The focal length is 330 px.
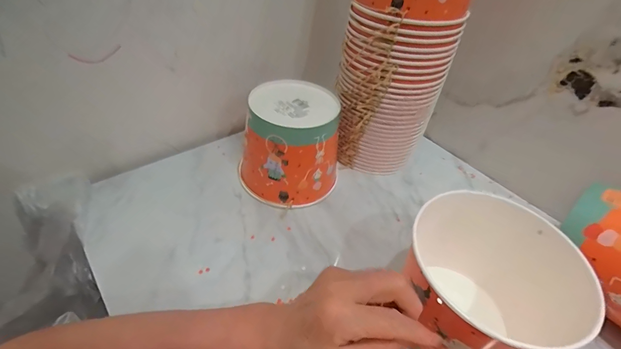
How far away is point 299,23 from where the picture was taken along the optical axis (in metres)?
0.578

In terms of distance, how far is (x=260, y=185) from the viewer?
0.484 metres

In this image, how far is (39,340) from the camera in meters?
0.287

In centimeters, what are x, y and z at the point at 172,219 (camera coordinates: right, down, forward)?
(-18.9, 6.2, 44.7)

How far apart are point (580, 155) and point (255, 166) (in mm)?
476

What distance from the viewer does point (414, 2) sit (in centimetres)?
39.0

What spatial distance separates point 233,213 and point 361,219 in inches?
7.39

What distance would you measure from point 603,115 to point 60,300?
29.21 inches

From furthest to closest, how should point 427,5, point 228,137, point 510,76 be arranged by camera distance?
point 228,137
point 510,76
point 427,5

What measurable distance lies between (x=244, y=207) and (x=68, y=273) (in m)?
0.231

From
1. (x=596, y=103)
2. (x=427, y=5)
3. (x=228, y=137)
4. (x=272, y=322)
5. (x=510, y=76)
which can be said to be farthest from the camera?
(x=228, y=137)

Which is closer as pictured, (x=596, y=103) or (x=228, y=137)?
(x=596, y=103)

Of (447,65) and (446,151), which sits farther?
(446,151)

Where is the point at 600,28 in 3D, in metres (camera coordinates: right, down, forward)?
(0.363, -0.182, 0.408)

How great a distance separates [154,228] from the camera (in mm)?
436

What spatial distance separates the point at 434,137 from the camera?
0.657m

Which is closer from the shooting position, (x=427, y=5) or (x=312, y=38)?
(x=427, y=5)

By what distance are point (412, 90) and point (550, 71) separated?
0.636 feet

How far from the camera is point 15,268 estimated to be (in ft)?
1.800

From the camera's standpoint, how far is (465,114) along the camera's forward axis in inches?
22.93

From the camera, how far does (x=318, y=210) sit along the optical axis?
1.625 ft

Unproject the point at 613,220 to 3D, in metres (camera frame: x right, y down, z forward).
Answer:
(0.334, 0.050, 0.360)

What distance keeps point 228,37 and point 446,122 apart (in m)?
0.422
